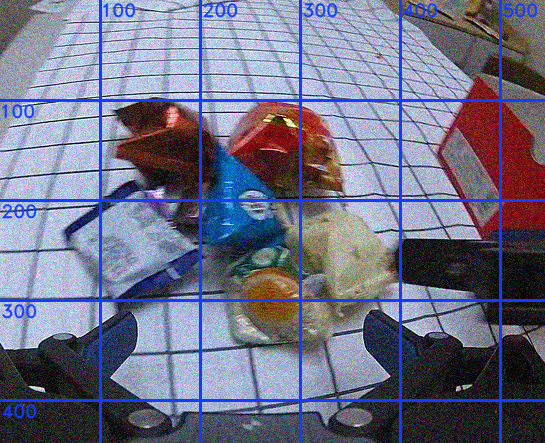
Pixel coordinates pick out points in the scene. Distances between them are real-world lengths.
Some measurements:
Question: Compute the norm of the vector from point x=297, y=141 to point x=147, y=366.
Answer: 17 centimetres

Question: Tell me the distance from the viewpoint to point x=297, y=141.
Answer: 24 centimetres

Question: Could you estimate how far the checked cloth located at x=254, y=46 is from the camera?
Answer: 46 centimetres

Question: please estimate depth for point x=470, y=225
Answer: 31 centimetres

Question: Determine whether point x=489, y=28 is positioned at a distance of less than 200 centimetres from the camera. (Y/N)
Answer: Y

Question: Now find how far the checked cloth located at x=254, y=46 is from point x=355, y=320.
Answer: 39 centimetres

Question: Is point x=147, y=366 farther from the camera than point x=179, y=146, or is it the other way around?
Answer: Point x=179, y=146

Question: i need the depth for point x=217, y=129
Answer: 33 centimetres

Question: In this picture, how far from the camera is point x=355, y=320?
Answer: 23 centimetres

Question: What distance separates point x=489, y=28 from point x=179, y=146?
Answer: 116 centimetres

